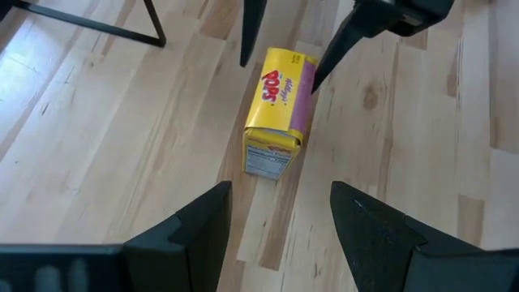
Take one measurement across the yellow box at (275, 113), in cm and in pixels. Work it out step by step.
Real size ≈ 4.0 cm
Edges: (250, 107), (307, 121)
Apparent size = √((307 − 250)² + (121 − 107)²) = 59 px
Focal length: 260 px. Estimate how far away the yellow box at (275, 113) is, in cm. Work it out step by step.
Distance from the camera = focal length × real size ÷ apparent size = 260 × 4.0 ÷ 59 = 17.6 cm
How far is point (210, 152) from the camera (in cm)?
29.5
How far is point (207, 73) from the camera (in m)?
0.325
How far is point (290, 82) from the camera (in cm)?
18.2
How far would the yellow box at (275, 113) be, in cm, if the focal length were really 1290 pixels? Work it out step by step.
Distance from the camera = focal length × real size ÷ apparent size = 1290 × 4.0 ÷ 59 = 87.5 cm
